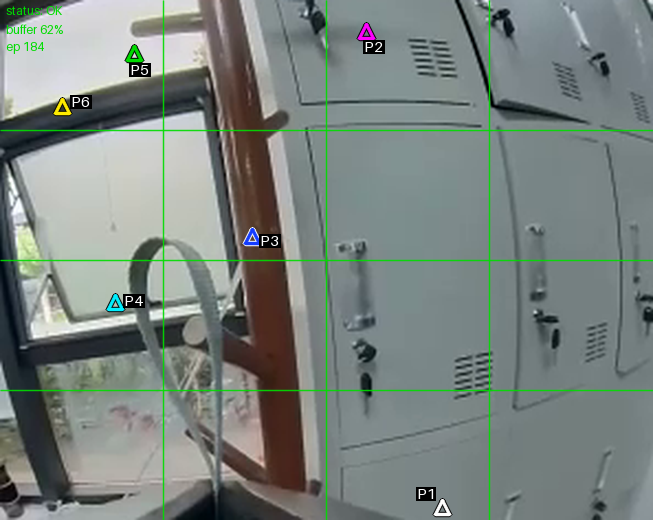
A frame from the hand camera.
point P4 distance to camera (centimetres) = 120.0
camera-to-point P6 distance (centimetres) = 92.0
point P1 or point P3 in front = point P3
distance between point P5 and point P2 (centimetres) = 112.1
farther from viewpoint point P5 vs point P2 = point P5
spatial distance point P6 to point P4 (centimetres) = 81.8
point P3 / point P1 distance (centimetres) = 55.0
